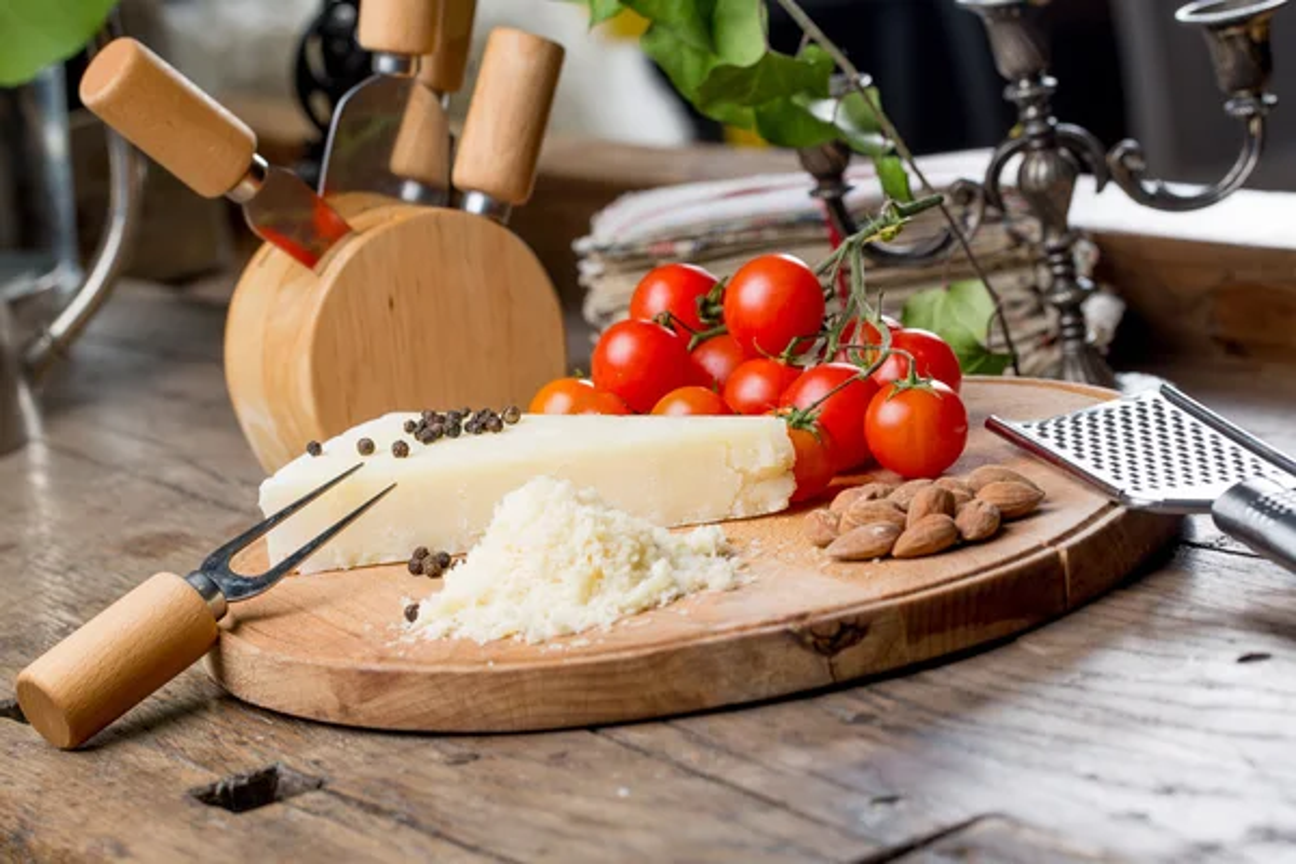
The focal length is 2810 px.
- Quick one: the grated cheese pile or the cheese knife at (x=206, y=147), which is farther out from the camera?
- The cheese knife
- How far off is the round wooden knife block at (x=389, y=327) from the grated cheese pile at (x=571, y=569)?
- Roughly 8.3 inches
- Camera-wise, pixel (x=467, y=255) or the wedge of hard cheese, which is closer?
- The wedge of hard cheese
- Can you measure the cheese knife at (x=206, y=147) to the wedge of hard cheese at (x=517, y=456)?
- Roughly 6.7 inches
